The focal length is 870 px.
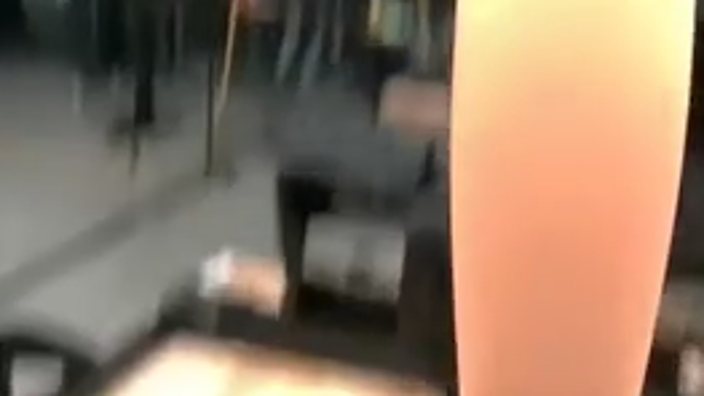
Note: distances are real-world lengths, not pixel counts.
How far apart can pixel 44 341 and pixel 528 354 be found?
607 mm

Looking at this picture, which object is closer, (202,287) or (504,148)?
(504,148)

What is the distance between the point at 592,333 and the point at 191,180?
13.442ft

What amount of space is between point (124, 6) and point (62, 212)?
141.4 centimetres

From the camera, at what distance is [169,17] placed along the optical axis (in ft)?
14.648

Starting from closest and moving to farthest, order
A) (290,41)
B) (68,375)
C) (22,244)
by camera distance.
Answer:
(68,375) → (22,244) → (290,41)

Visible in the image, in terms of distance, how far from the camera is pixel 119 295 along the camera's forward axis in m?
2.830

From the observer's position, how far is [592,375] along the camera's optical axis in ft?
0.248

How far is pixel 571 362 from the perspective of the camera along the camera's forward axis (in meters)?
0.075

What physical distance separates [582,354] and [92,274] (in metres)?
3.047

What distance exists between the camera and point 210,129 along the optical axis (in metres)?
4.584

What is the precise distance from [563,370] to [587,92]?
2.5cm

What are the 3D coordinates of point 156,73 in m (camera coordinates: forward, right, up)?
(4.622, -0.962, 0.605)

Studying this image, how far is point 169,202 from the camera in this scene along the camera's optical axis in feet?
12.392

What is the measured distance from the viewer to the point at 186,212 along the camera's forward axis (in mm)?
3670

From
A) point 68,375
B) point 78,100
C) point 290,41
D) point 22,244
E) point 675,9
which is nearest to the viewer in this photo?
point 675,9

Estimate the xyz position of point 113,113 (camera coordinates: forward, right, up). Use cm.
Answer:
(488.9, -124.6, 42.7)

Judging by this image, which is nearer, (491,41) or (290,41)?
(491,41)

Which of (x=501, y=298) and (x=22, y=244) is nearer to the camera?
(x=501, y=298)

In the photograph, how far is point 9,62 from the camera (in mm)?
5115

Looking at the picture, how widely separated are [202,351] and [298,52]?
3733 mm

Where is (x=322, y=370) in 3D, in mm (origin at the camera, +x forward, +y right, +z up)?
(700, -23, -141)

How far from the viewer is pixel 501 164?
0.233 feet
